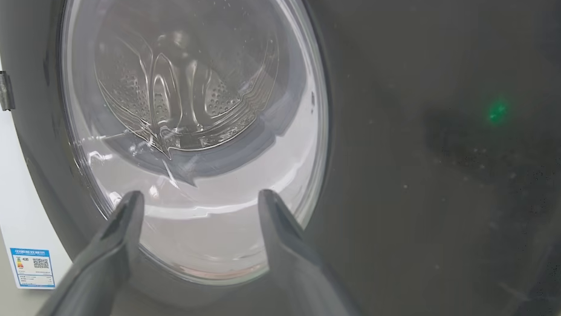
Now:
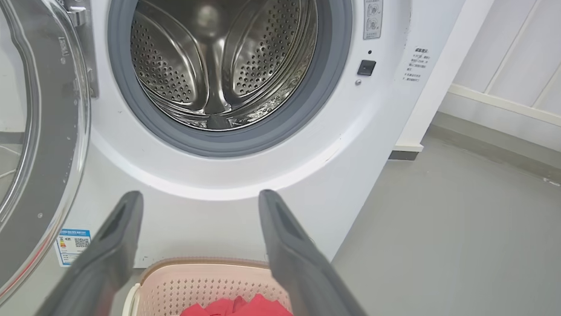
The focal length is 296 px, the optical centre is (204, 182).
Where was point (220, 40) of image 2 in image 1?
[192, 62]
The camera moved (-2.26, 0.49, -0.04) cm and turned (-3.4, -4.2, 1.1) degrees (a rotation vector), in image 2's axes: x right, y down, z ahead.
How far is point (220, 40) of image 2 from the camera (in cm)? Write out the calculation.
In image 1: (192, 62)
Lens distortion: small
Without the rotation = (192, 62) rotated by (3.4, 4.2, -1.1) degrees = (211, 41)
Shift in x = 211 - 220 = -9 px, too small to triangulate
Depth by eye: about 77.0 cm
